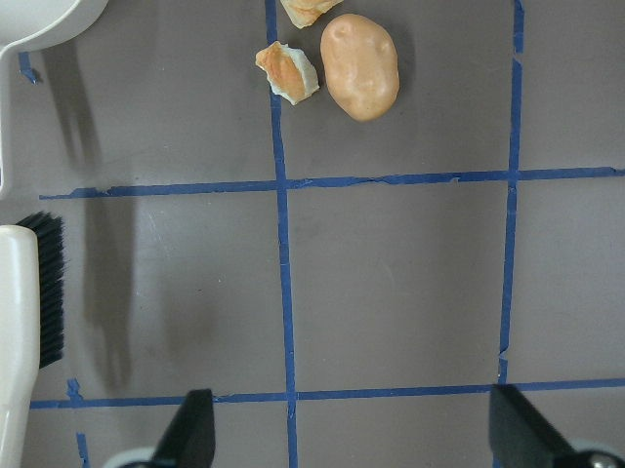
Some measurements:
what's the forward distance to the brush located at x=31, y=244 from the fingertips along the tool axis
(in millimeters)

244 mm

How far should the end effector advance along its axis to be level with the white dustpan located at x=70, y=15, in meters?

0.248 m

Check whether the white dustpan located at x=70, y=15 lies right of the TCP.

no

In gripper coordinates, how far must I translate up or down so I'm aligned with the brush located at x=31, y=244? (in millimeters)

22 mm up

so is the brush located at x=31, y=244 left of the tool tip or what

yes

